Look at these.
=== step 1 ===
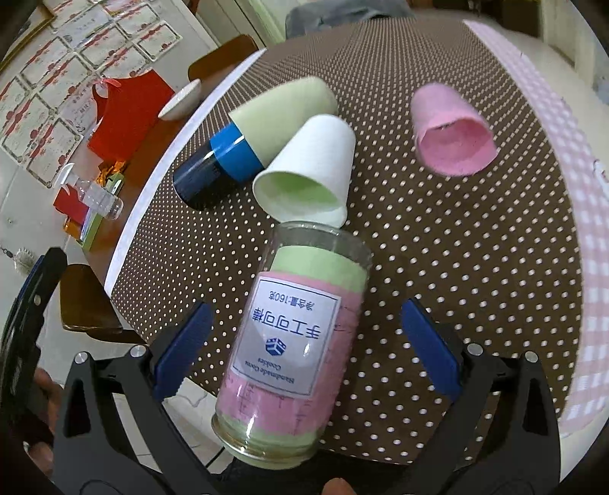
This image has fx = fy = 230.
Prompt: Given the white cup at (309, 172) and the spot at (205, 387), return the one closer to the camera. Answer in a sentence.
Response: Pretty sure it's the white cup at (309, 172).

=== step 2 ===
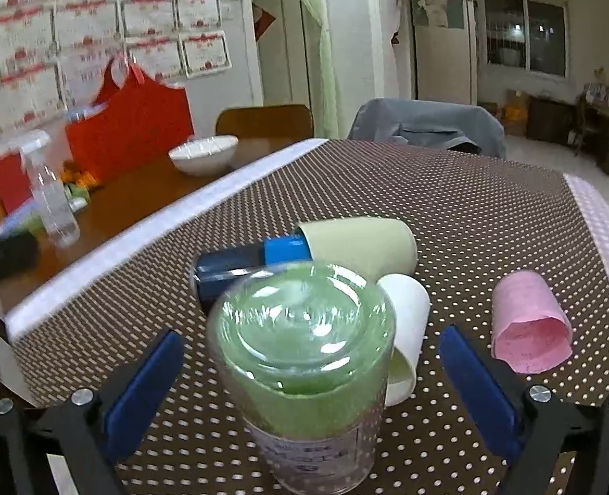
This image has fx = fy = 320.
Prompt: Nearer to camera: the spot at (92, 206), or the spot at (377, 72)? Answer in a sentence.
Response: The spot at (92, 206) is the nearer one.

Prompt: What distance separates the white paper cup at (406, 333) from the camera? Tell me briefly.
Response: About 18.8 cm from the camera.

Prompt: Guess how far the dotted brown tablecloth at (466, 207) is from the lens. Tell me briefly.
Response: 43.8 cm from the camera.

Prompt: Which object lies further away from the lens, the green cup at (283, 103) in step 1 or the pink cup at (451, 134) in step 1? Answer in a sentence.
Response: It's the green cup.

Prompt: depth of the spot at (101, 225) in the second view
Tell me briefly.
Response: Approximately 52.7 cm.

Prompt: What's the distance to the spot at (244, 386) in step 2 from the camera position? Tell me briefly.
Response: 9.4 cm or so.

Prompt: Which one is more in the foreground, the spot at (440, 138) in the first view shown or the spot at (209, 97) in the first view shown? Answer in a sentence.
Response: The spot at (440, 138) in the first view shown is closer.

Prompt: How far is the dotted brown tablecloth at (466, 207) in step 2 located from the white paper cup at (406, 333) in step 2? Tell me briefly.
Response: Close to 32.7 cm.

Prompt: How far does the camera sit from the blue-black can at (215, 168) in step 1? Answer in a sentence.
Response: I'd estimate 22.0 cm.

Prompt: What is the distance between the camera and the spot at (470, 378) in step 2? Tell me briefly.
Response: Around 8.4 cm.

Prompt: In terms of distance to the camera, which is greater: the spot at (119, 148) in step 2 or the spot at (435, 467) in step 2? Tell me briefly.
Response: Probably the spot at (119, 148) in step 2.

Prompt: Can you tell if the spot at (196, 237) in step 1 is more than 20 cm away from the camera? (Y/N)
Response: Y.

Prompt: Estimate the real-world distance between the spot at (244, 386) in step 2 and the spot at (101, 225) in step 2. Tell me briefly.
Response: About 57.5 cm.

